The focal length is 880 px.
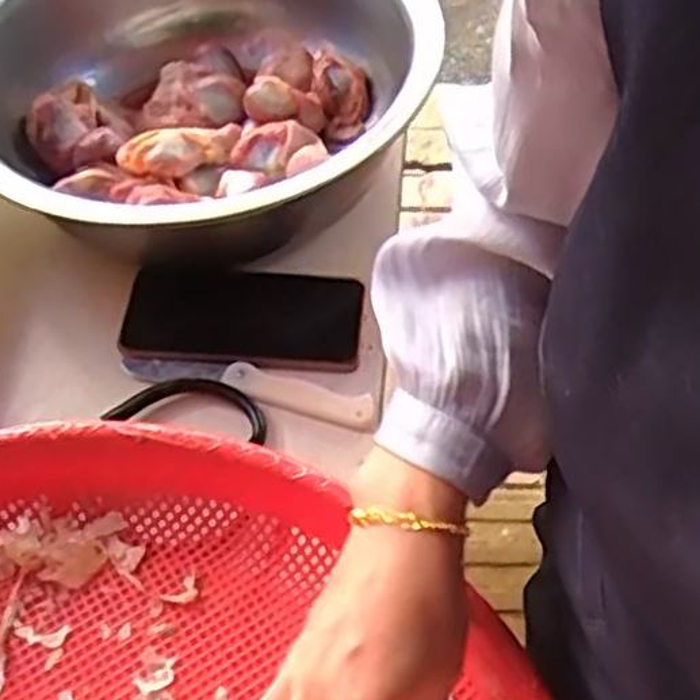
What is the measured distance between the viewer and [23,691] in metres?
0.463

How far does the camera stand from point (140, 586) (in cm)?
49.4

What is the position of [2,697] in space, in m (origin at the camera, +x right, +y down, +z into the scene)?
(-0.183, 0.186, 0.462)

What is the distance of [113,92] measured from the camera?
747mm

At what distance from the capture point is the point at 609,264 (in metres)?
0.221

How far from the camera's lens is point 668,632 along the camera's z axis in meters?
0.243

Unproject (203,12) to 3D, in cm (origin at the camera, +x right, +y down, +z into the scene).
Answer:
(-11.8, -27.4, 75.5)

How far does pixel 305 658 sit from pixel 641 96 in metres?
0.276

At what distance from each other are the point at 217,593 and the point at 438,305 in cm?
21.5

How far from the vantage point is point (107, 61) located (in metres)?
0.732

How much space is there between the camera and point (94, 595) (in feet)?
1.616

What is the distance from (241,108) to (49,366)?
0.250m

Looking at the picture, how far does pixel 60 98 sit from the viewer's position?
2.278 ft

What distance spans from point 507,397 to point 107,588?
261 millimetres

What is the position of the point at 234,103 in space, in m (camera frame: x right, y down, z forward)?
(-0.088, -0.190, 0.713)

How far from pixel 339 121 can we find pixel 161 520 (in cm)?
35.8

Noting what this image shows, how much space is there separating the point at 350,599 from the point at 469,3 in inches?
82.41

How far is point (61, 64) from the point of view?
733 millimetres
